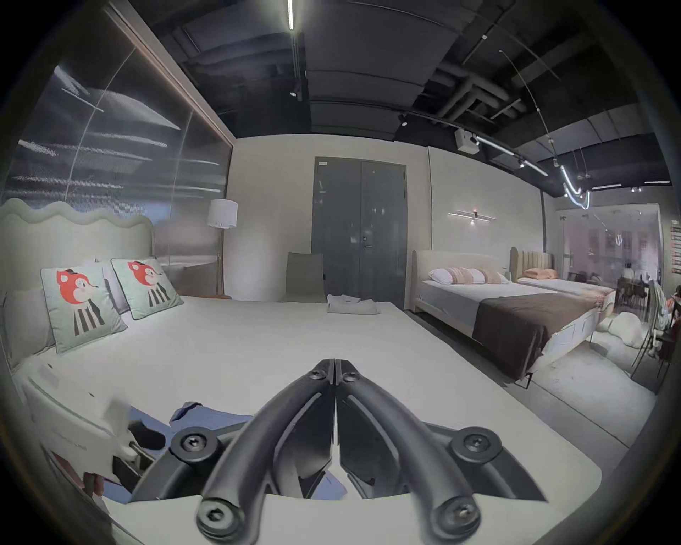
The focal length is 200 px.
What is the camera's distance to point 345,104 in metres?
2.016

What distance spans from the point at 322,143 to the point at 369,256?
193.0 centimetres

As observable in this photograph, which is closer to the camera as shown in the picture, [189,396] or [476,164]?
[189,396]

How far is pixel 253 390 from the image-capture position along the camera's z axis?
41.4 centimetres

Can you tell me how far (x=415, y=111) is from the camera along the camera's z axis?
1980mm

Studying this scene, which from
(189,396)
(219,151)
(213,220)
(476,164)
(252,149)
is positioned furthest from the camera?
(476,164)

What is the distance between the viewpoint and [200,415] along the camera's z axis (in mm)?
284

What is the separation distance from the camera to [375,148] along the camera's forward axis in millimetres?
2818

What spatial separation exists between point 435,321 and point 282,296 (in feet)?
7.172

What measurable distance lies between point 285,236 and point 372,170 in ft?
5.477

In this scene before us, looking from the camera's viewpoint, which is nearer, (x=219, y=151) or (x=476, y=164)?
(x=219, y=151)

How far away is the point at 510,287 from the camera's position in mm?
2149

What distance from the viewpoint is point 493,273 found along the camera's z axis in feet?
8.572

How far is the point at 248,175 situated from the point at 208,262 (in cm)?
144.2

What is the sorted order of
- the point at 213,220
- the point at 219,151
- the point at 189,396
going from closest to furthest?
the point at 189,396, the point at 213,220, the point at 219,151

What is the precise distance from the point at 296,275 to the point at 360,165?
203.0 centimetres

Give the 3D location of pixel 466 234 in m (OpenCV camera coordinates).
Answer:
(2.211, -0.690, 3.050)

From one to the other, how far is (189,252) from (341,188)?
2.240 meters

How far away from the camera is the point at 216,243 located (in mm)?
2525

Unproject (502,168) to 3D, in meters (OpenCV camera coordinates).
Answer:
(3.518, -2.279, 3.043)

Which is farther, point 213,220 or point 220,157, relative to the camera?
point 220,157

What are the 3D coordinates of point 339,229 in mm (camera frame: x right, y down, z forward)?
(-14, -646, 2890)

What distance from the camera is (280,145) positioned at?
267.0 cm
